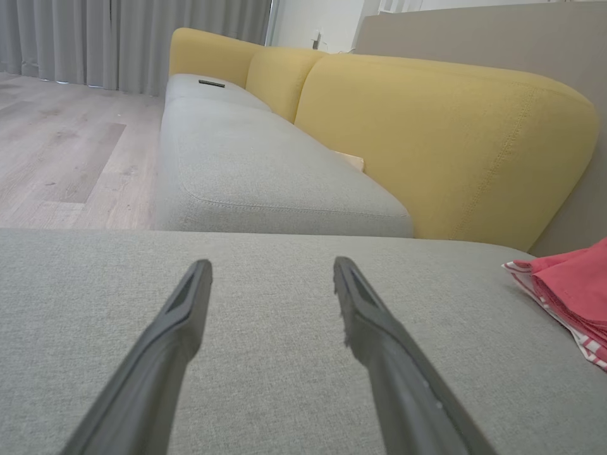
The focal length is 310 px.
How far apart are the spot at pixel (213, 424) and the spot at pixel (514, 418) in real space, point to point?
The distance from the spot at pixel (213, 424) to the spot at pixel (514, 418) is 21.8 cm.
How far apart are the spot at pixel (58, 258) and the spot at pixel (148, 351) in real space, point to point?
The distance from the spot at pixel (58, 258) to the spot at pixel (148, 351) is 26.9 cm.
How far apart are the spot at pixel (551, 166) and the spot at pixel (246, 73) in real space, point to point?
The distance from the spot at pixel (551, 166) to the spot at pixel (246, 73) is 239.5 cm.
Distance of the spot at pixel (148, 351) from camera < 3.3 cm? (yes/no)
No
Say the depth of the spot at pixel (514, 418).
From the lens, the spot at pixel (514, 418) is about 23.1 cm away.
